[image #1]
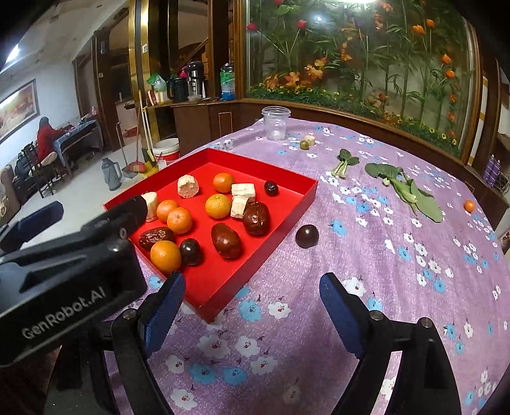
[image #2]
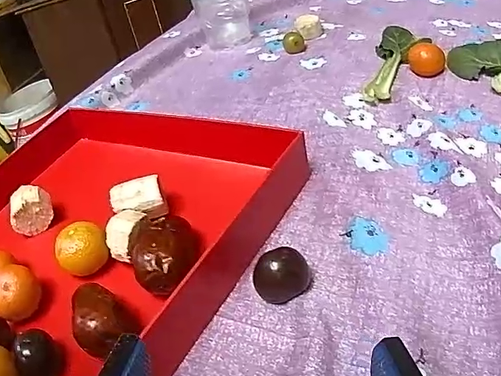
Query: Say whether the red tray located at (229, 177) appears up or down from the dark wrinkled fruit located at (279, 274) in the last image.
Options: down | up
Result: up
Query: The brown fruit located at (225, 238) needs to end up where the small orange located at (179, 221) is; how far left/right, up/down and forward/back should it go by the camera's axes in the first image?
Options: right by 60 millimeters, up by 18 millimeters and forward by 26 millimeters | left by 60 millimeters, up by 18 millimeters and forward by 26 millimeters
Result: left by 60 millimeters, up by 18 millimeters and forward by 26 millimeters
